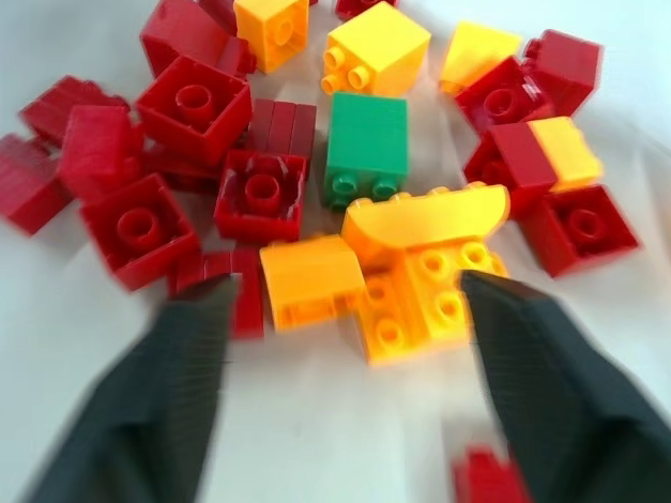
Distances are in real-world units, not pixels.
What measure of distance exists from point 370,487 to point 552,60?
0.188 metres

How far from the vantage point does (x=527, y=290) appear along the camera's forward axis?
84 millimetres

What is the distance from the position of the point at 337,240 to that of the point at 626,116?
17.3 centimetres

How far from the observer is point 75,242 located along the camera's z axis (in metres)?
0.163

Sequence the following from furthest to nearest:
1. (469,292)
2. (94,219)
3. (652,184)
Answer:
1. (652,184)
2. (94,219)
3. (469,292)

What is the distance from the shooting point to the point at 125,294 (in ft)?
0.513

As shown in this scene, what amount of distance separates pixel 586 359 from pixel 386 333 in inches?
3.27

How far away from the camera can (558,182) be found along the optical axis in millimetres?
157

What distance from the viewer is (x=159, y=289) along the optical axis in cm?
15.7

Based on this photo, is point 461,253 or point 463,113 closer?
point 461,253

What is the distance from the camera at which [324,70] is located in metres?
0.195

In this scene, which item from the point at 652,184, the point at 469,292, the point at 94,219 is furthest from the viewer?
the point at 652,184

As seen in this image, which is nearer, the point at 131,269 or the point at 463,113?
the point at 131,269

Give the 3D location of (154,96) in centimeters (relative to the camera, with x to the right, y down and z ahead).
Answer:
(-6.5, -5.5, 14.9)

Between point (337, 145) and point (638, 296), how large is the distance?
0.135 meters

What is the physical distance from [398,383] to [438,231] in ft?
0.184

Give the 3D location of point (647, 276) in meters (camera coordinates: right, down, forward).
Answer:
(0.130, 0.010, 0.175)

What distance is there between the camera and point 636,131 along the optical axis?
21.0cm

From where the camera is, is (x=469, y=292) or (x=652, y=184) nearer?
(x=469, y=292)

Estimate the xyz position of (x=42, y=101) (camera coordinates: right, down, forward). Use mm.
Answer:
(-116, -59, 163)

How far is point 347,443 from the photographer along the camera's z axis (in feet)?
0.467

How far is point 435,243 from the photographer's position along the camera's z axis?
0.142 meters

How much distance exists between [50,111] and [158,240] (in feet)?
0.243
